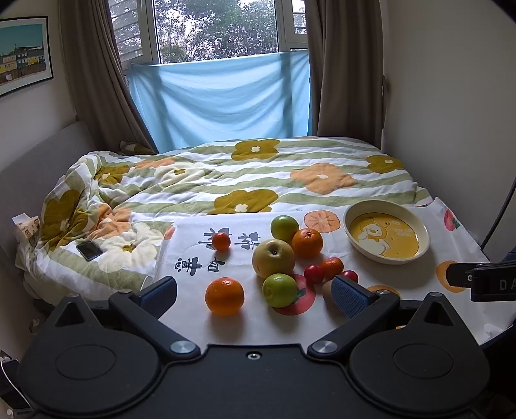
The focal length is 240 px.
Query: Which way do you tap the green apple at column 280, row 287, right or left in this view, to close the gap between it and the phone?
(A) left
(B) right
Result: (A) left
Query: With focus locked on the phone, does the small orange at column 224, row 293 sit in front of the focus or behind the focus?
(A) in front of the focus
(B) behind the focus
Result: (A) in front of the focus
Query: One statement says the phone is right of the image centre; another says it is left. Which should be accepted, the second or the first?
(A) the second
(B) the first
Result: (A) the second
